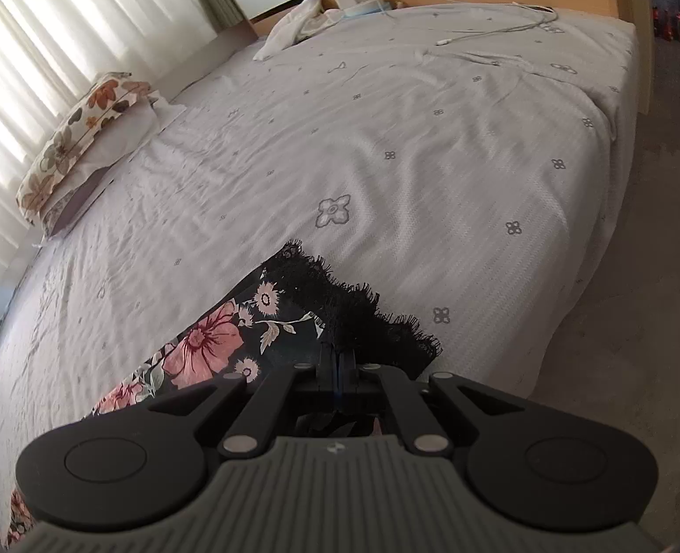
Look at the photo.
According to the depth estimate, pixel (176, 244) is four hundred ten millimetres from the camera.
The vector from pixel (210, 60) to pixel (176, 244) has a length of one thousand four hundred seventy-one millimetres.
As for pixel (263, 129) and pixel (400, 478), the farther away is pixel (263, 129).
